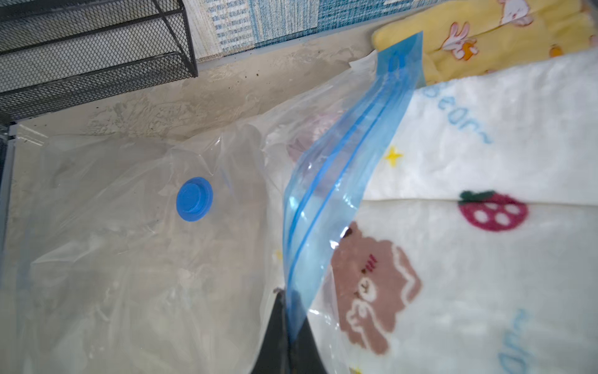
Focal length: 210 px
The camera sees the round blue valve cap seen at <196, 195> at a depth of 0.301 m.
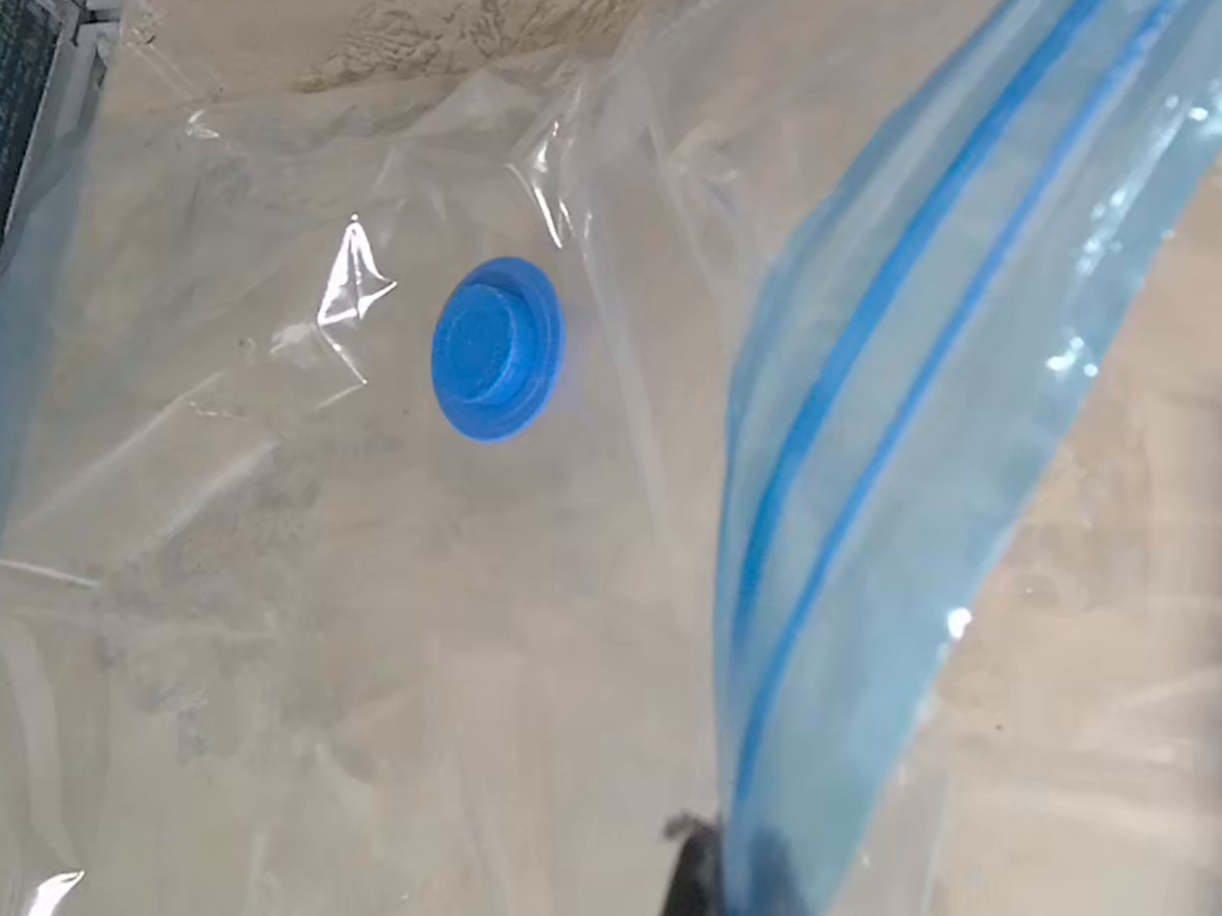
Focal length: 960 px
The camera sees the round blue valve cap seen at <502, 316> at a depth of 0.350 m.
